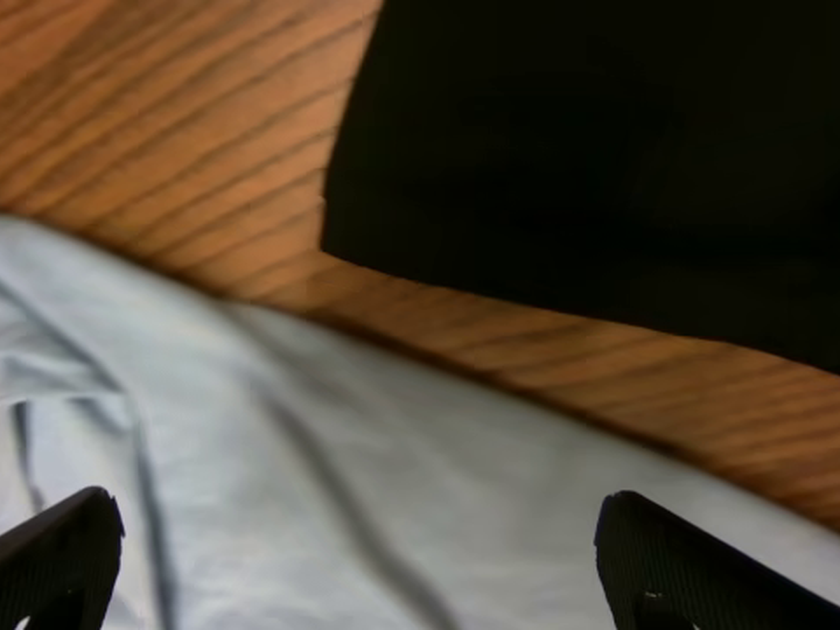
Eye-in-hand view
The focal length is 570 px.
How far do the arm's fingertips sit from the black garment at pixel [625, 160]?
approx. 11.5 centimeters
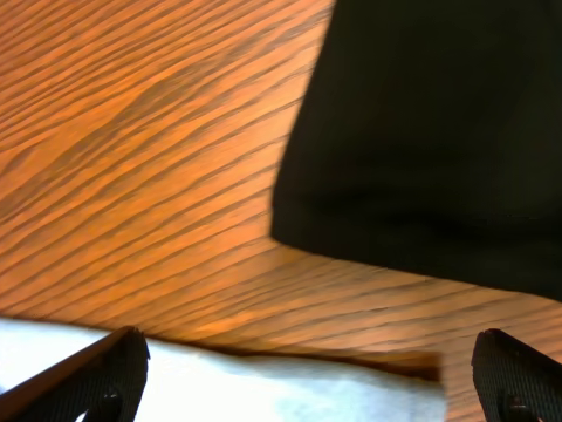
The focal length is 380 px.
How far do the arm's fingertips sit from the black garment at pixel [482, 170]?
approx. 11.2 centimeters
